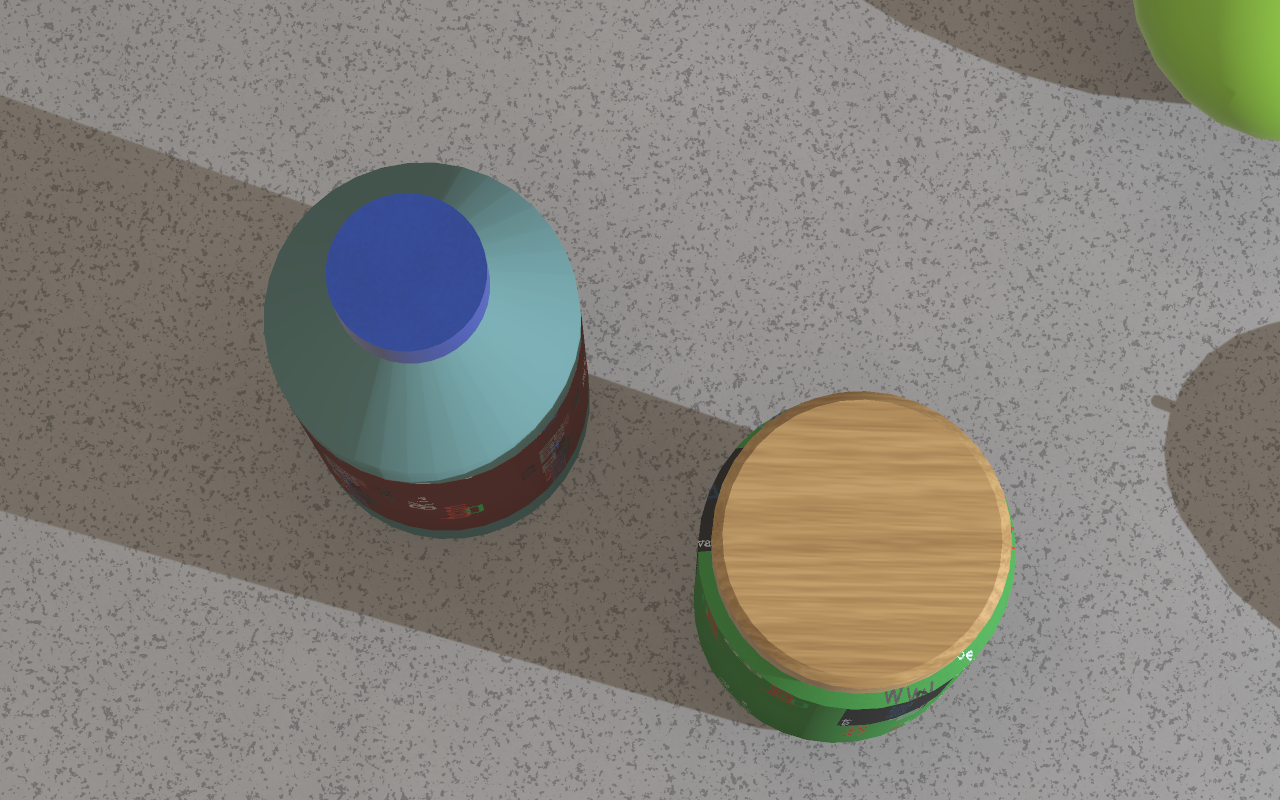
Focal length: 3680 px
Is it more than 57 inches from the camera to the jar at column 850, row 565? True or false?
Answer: False
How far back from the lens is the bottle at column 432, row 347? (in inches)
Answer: Approx. 26.8 inches
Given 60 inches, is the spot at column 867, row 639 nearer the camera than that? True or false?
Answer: True
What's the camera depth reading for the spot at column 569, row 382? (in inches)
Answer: Approx. 28.9 inches
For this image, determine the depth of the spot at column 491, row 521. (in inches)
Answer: Approx. 31.8 inches
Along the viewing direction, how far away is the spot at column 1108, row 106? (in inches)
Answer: Approx. 33.0 inches
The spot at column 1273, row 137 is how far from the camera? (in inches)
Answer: Approx. 31.7 inches
